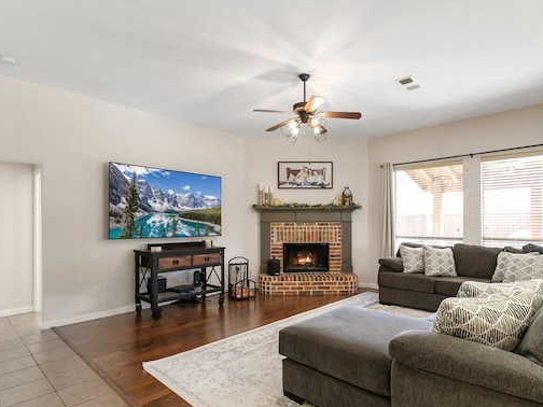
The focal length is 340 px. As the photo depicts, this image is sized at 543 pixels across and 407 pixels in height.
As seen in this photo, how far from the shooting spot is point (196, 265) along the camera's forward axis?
15.1 feet

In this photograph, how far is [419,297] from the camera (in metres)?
4.41

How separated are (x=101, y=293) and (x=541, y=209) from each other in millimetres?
5854

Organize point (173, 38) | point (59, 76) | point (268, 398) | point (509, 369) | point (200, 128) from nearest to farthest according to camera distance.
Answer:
point (509, 369) → point (268, 398) → point (173, 38) → point (59, 76) → point (200, 128)

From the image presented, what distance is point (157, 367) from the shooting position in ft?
9.08

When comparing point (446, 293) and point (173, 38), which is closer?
point (173, 38)

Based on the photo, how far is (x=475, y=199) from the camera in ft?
16.3

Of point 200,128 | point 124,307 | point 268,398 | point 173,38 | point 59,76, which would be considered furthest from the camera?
point 200,128

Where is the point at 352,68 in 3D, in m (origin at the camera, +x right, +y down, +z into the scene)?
(0.81, -1.35, 3.37)

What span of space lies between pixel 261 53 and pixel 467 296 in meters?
2.53

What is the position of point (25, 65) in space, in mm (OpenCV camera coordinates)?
(-2393, -1345, 3372)

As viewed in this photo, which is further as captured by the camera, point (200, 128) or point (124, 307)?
point (200, 128)

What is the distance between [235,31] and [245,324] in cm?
301

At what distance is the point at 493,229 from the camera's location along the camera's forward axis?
4818 mm

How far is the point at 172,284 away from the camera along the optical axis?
496 cm

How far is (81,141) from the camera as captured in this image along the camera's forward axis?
420cm

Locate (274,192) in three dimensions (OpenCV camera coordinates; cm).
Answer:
(5, -20, 616)

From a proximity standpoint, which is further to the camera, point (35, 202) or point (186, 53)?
point (35, 202)

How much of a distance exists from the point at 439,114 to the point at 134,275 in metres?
4.88

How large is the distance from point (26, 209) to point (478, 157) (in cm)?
651

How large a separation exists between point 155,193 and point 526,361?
4.39 metres

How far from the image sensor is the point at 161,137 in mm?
4952

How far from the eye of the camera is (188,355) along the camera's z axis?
9.85 ft
